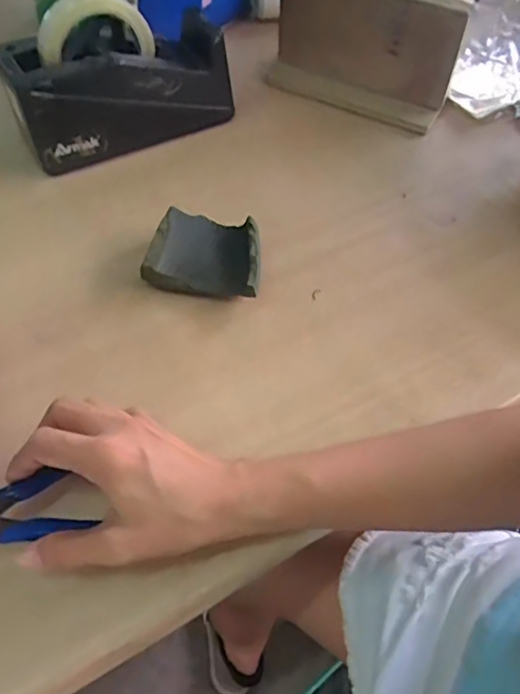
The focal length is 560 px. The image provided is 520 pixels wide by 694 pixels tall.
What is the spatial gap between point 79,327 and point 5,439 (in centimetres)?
10.3

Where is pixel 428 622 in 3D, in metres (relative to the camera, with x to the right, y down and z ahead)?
(0.144, 0.235, 0.473)

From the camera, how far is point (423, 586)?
1.616 ft

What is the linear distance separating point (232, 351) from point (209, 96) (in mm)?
292

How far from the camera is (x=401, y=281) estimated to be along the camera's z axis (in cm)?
48.7

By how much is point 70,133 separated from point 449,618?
542mm

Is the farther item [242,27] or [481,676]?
[242,27]

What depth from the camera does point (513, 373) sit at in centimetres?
43.2

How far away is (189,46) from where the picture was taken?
0.58 metres

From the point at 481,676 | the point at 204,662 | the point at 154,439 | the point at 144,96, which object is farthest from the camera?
the point at 204,662

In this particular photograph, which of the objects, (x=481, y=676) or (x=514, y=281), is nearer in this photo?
(x=481, y=676)

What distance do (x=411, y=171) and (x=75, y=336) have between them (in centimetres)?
36.9

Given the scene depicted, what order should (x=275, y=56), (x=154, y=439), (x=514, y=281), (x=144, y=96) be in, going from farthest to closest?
(x=275, y=56), (x=144, y=96), (x=514, y=281), (x=154, y=439)

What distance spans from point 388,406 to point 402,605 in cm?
19.6

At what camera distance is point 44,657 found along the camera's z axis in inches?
13.12

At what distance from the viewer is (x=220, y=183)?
1.798ft

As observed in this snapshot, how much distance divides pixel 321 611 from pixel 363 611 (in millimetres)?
99

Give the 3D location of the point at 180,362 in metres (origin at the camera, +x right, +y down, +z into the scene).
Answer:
(-0.059, 0.011, 0.427)

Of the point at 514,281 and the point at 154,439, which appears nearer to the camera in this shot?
the point at 154,439

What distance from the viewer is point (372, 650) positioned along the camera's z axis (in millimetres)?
506

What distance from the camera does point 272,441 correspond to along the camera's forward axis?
39.3 centimetres

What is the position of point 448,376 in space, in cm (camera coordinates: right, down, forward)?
(14.6, 2.3, 42.9)

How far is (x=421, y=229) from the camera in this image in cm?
52.5
